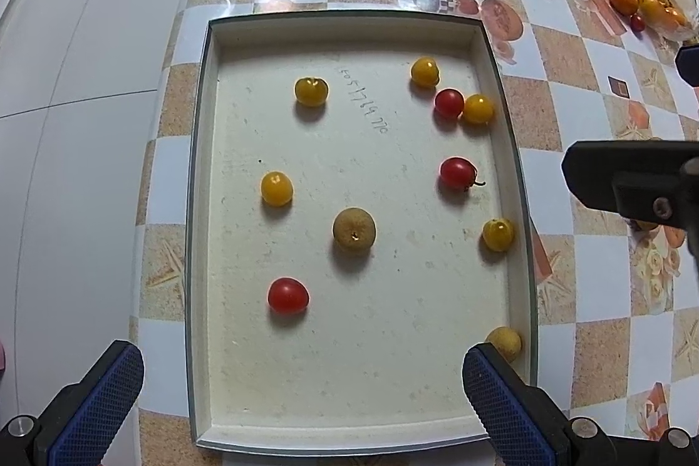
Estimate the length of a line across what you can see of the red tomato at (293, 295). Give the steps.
Actual size ≈ 2.4 cm
Endpoints: (267, 295), (309, 295)
Apparent size = 309 − 267 = 42 px
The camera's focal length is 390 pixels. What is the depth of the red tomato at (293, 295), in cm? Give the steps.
Depth = focal length × actual size ÷ apparent size = 390 × 2.4 ÷ 42 = 22.3 cm
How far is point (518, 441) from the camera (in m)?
0.07
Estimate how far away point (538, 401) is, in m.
0.07
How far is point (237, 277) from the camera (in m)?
0.25
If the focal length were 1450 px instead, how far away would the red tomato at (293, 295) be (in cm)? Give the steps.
Depth = focal length × actual size ÷ apparent size = 1450 × 2.4 ÷ 42 = 82.9 cm
